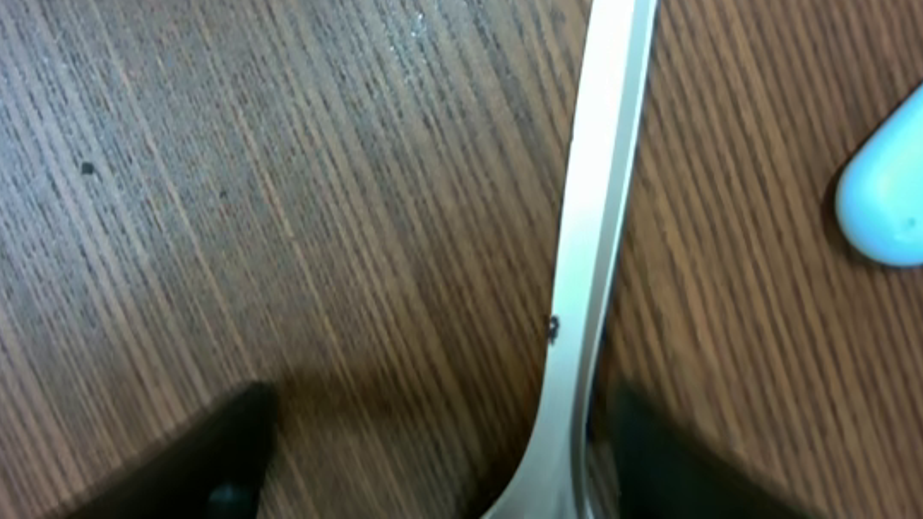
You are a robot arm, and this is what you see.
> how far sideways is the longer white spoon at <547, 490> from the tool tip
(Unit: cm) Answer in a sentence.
The off-center distance of the longer white spoon at <547, 490> from the gripper centerline is 1.9 centimeters right.
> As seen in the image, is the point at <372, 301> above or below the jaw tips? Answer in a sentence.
In the image, the point at <372, 301> is above the jaw tips.
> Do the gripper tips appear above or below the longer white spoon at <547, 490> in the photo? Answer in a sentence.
The gripper tips appear above the longer white spoon at <547, 490> in the photo.
